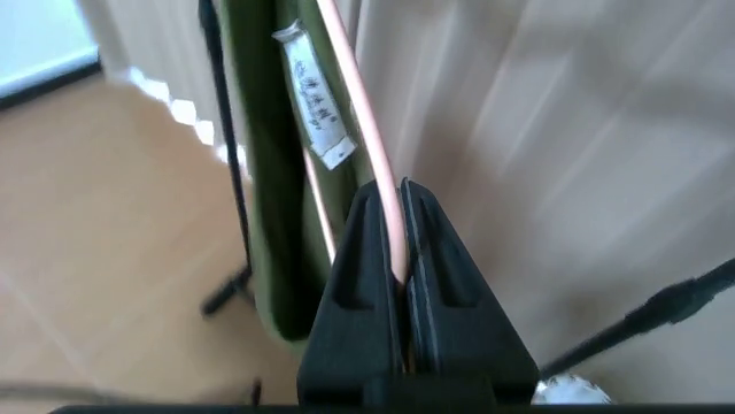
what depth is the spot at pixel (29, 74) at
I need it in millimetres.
~1433 millimetres
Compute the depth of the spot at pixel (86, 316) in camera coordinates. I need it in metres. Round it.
~1.04 metres
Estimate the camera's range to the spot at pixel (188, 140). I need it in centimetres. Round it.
~139 centimetres
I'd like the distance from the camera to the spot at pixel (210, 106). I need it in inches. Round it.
~47 inches
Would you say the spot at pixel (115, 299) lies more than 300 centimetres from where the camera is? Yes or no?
no
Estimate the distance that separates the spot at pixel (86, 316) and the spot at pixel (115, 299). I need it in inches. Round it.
~3 inches
